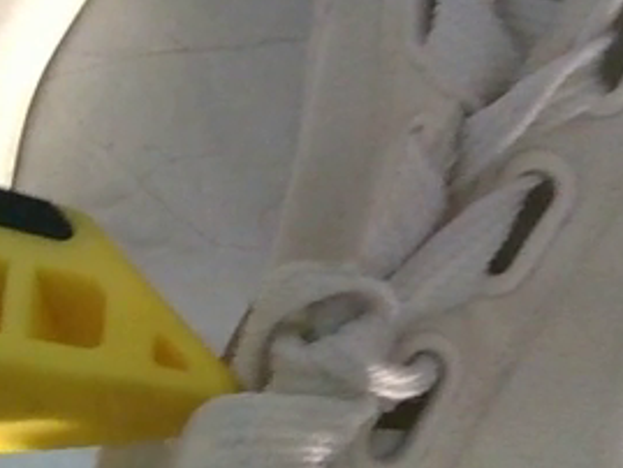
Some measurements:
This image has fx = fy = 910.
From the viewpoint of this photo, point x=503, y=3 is 6 in away.
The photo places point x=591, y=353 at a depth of 5 in.
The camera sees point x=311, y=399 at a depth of 5 in.
